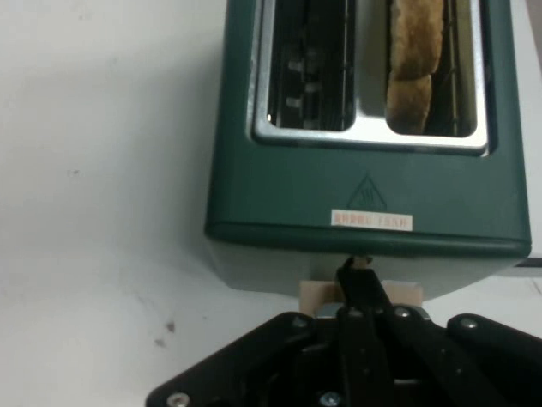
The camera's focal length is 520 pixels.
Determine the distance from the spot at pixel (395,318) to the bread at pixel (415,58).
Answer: 10.9 cm
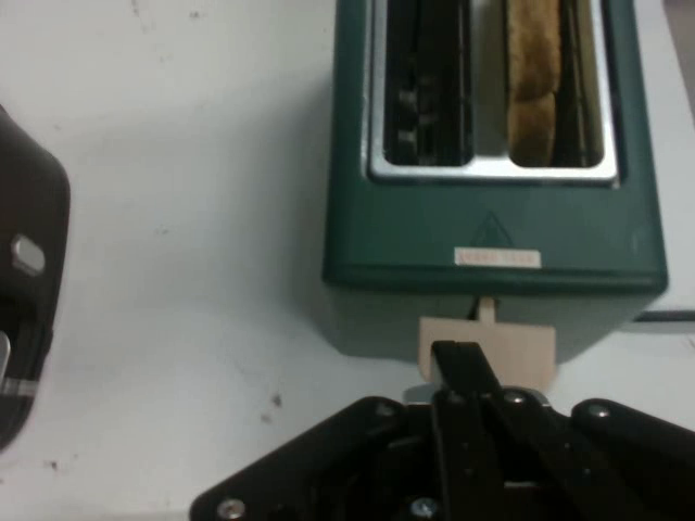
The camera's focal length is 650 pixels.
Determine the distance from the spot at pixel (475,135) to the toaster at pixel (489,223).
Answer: 3.6 cm
